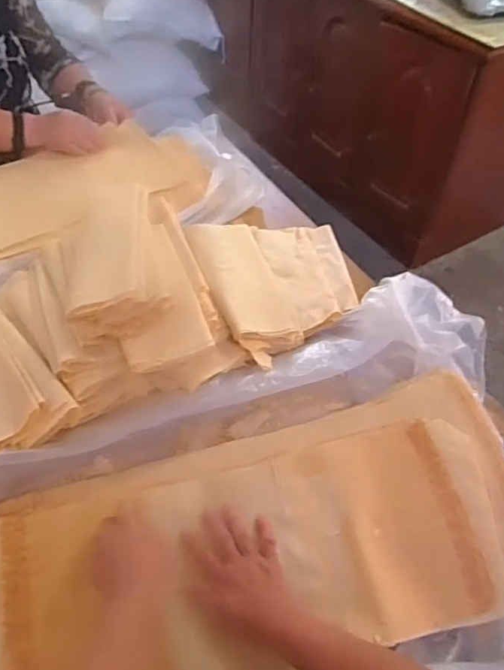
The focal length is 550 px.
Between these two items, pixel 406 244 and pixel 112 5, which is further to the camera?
pixel 112 5

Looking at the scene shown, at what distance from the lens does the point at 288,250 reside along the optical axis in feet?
3.379

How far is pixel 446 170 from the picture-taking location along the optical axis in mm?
1574

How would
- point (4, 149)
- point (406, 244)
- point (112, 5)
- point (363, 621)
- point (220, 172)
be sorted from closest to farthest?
point (363, 621)
point (220, 172)
point (4, 149)
point (406, 244)
point (112, 5)

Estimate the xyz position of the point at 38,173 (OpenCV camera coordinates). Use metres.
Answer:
(-0.463, -0.347, 1.212)

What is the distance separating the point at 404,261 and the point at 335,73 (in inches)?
24.65

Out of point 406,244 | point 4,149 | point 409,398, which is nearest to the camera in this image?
point 409,398

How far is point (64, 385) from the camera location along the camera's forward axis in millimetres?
726

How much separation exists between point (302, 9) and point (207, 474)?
1619mm

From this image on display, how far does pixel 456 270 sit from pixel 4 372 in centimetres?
152.9

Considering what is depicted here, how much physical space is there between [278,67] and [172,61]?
0.470 m

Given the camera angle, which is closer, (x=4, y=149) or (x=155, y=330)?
(x=155, y=330)

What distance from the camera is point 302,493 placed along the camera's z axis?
0.746m

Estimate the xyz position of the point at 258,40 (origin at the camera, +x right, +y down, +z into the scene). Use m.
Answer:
(0.023, -1.048, 2.037)

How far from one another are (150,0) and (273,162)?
0.694m

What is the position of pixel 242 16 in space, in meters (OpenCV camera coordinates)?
(-0.034, -1.134, 2.043)

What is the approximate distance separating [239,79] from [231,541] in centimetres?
196.0

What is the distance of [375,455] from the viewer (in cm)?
76.4

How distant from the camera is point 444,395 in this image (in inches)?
32.40

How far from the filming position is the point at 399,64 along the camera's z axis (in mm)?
1553

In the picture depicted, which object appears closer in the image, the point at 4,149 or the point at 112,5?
the point at 4,149

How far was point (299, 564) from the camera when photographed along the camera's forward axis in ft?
2.234

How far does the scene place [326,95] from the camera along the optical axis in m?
1.856
